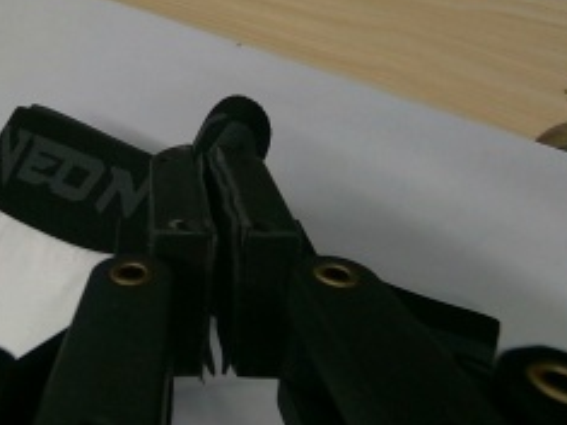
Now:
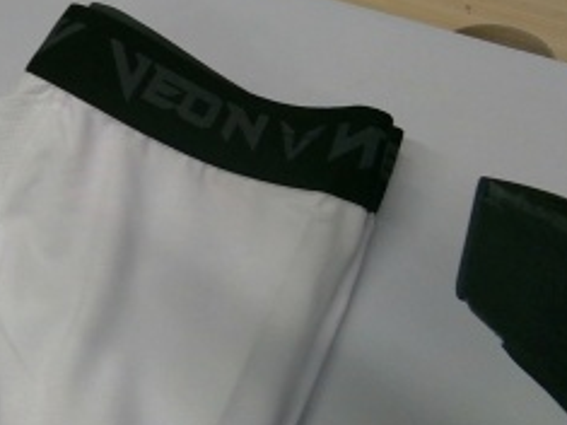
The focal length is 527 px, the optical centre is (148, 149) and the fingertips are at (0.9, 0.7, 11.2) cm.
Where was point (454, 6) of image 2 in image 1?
[548, 89]
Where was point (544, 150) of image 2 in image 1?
out of view
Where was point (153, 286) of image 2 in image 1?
out of view
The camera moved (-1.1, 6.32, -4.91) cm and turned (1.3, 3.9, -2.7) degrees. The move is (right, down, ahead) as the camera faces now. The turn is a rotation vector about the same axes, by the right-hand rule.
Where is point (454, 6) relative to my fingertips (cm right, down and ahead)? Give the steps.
In image 1: (548, 89)
Lens distortion: small
With the camera's turn undone = (548, 89) rotated by (-1.3, -3.9, 2.7) degrees = (495, 121)
Shift in y = 121 - 6 = 115 px
Pixels from centre = 121 - 149 = -28 px
Depth = (focal length * move down - pixels from centre * move ahead) / shift = (527 * 6.32 - (-28) * (-4.91)) / 115 = (3330.64 - 137.48) / 115 = 3193.16 / 115 = 27.8 cm
Right of the camera: about 16.4 cm
Down from the camera: about -7.6 cm
Offset = (right, down, depth) - fingertips = (16.4, -7.6, 27.8) - (0.9, 0.7, 11.2) = (15.5, -8.3, 16.6) cm
Between the fingers? no
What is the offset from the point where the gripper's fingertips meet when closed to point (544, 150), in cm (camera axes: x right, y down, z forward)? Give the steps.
In image 1: out of view, so can't triangulate
Depth by eye: about 19.0 cm
Right of the camera = (x - centre x) * depth / focal length = (544 - 148) * 19.0 / 527 = 14.3 cm
Down from the camera = (y - centre y) * depth / focal length = (150 - 149) * 19.0 / 527 = 0.0 cm
Offset = (right, down, depth) - fingertips = (14.3, 0.0, 19.0) - (0.9, 0.7, 11.2) = (13.4, -0.7, 7.8) cm
Between the fingers? no
